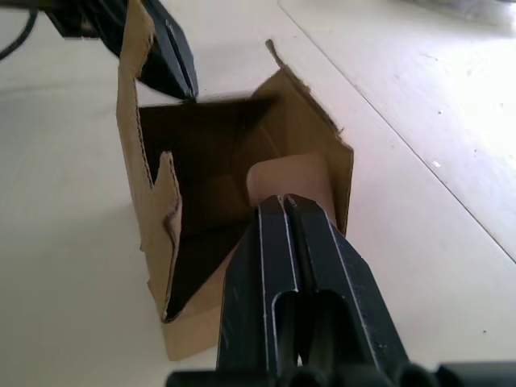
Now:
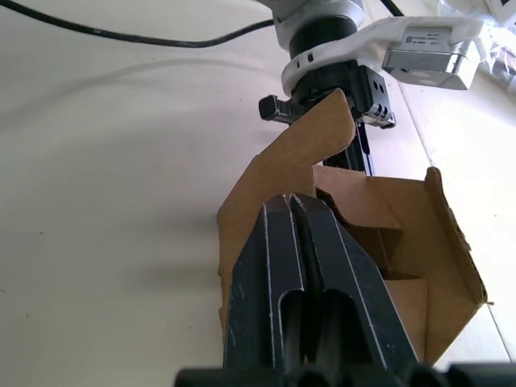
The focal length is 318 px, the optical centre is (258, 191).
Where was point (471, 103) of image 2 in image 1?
[388, 25]
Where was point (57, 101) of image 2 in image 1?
out of view
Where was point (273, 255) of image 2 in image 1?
on the gripper
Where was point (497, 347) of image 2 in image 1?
[476, 232]
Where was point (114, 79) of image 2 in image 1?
[15, 118]
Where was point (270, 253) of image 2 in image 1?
on the gripper
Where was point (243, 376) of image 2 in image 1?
on the gripper
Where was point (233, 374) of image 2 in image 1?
on the gripper
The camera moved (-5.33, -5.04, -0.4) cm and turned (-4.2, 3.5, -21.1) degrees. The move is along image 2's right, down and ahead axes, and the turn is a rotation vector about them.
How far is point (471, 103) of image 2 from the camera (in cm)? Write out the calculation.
Same point in image 1: (388, 25)
Lens distortion: small
With the camera's turn undone = (388, 25) rotated by (4.2, -3.5, 21.1) degrees = (425, 56)
Shift in y = 56 - 103 = -47 px
Pixels from centre = 56 - 191 = -135 px
Depth = (focal length · move down - pixels from centre · move ahead) / shift = (318 · (-5.04) - (-135) · (-0.4)) / (-47) = (-1602.72 - 54) / (-47) = -1656.72 / (-47) = 35.2 cm
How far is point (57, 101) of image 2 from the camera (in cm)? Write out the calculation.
Same point in image 1: out of view, so can't triangulate
Depth by eye ≈ 18.1 cm
